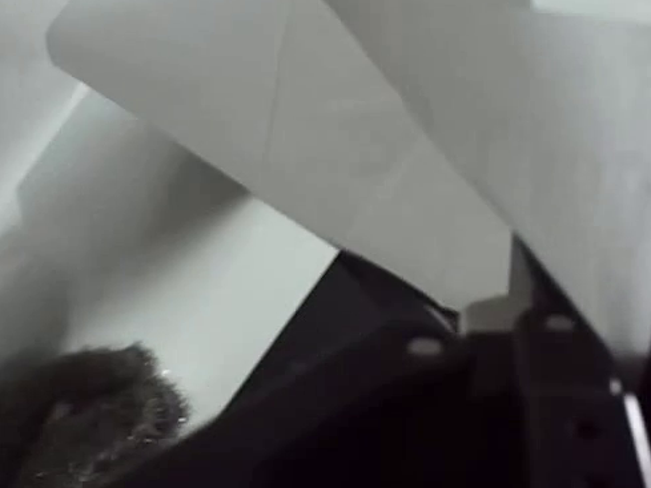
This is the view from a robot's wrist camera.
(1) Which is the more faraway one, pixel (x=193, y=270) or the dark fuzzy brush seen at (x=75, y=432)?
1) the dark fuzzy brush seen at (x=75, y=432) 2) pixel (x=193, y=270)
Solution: 2) pixel (x=193, y=270)
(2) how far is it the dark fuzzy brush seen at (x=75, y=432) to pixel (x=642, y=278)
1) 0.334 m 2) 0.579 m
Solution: 1) 0.334 m
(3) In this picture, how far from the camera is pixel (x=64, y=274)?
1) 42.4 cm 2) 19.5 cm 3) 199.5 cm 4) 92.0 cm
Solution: 1) 42.4 cm
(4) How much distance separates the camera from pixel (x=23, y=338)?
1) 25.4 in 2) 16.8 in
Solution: 2) 16.8 in
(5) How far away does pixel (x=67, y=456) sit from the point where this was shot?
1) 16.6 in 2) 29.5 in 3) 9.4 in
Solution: 1) 16.6 in
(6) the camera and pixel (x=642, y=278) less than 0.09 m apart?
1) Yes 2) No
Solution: 2) No
